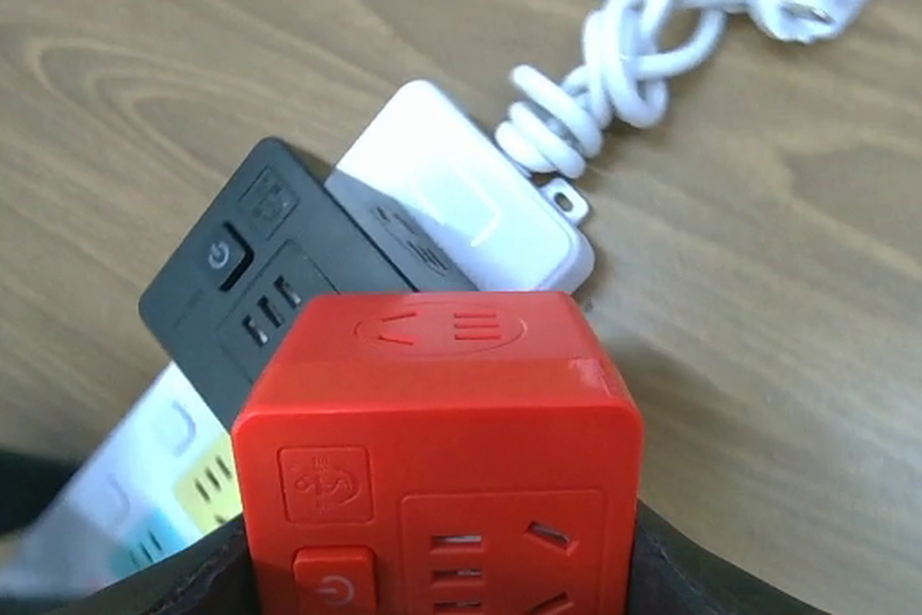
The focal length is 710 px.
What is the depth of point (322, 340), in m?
0.125
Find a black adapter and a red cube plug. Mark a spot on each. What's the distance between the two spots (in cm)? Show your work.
Black adapter: at (277, 243), depth: about 18.5 cm
Red cube plug: at (441, 446), depth: about 10.2 cm
Difference in the image plane: about 6.7 cm
Depth difference = 18.5 - 10.2 = 8.3 cm
Total distance = sqrt(difference in the image plane^2 + depth difference^2) = sqrt(6.7^2 + 8.3^2) = 10.7 cm
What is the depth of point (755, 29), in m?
0.208
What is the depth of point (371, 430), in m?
0.101
